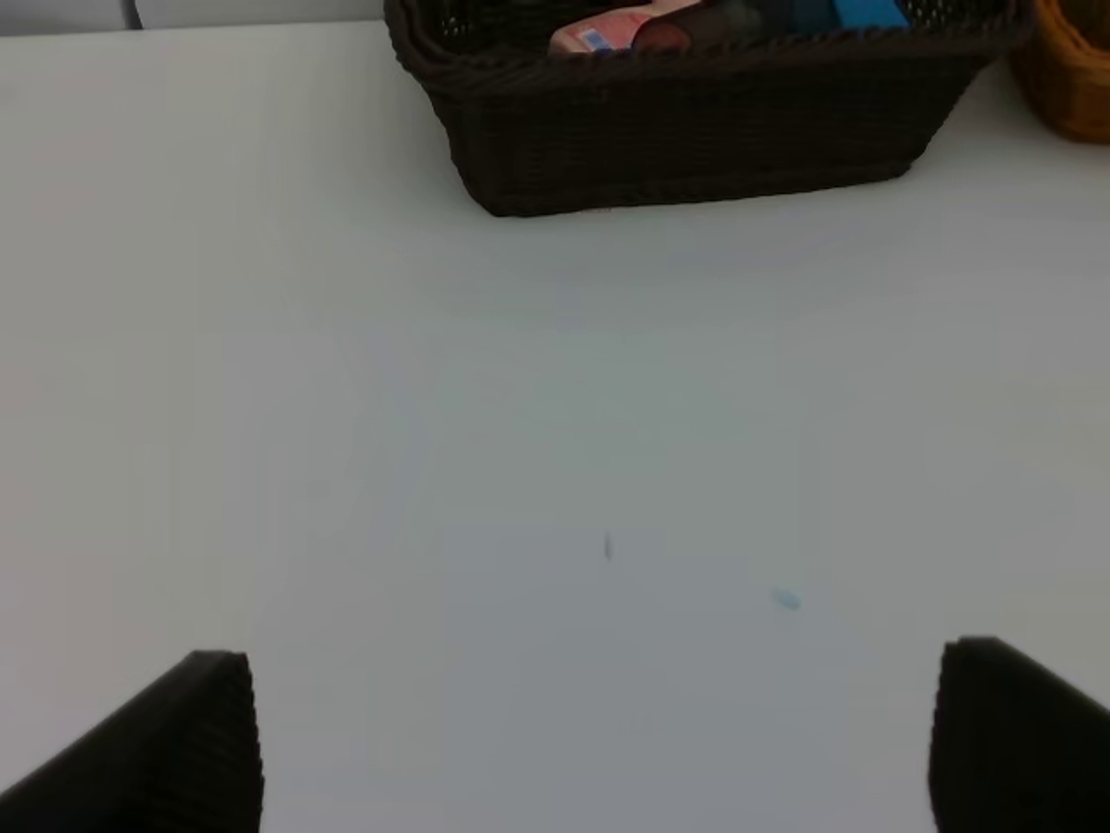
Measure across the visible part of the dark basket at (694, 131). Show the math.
True size ~ 24.7 cm
Edge pixels: (432, 108), (953, 108)
Size in pixels = 953 - 432 = 521 px
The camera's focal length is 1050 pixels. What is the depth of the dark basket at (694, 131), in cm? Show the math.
Depth = focal length * true size / size in pixels = 1050 * 24.7 / 521 = 49.8 cm
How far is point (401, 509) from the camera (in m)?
0.428
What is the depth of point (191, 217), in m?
0.524
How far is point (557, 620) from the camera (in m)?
0.399
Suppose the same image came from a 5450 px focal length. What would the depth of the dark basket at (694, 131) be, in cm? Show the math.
Depth = focal length * true size / size in pixels = 5450 * 24.7 / 521 = 258.4 cm
